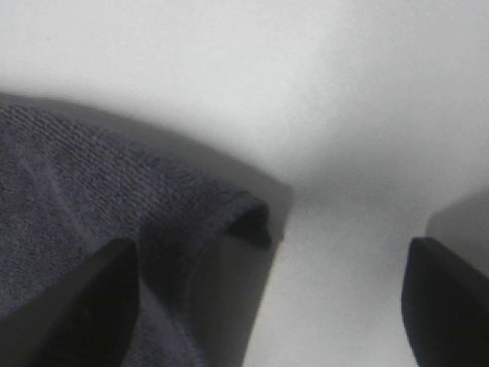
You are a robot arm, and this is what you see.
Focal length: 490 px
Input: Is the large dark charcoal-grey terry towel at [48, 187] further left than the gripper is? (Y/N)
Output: Y
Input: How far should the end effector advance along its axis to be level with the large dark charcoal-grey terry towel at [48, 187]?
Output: 1.3 in
